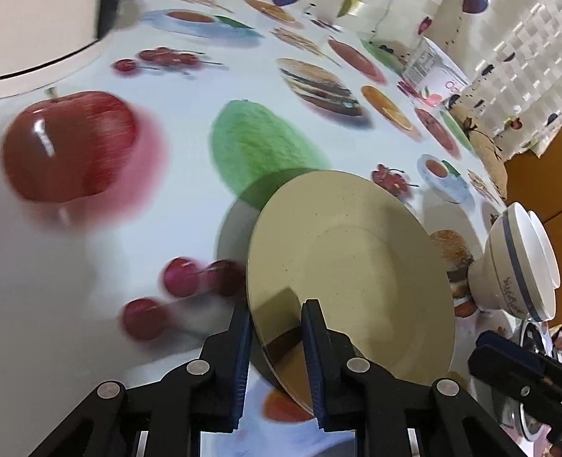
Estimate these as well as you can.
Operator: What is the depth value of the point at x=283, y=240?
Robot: From where the picture was taken, the point at x=283, y=240 is about 0.136 metres away.
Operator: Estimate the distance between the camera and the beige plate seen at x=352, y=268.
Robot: The beige plate seen at x=352, y=268 is at a depth of 0.158 metres.
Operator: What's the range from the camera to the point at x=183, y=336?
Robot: The scene depth at the point at x=183, y=336 is 0.113 metres.
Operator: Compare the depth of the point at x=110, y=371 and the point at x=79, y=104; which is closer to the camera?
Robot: The point at x=110, y=371 and the point at x=79, y=104 differ in depth, and the closer of them is the point at x=110, y=371.
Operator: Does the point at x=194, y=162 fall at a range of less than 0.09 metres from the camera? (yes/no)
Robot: No.
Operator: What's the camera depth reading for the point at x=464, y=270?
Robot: From where the picture was taken, the point at x=464, y=270 is about 0.243 metres away.
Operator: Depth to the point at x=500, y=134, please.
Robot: The depth of the point at x=500, y=134 is 0.800 metres.
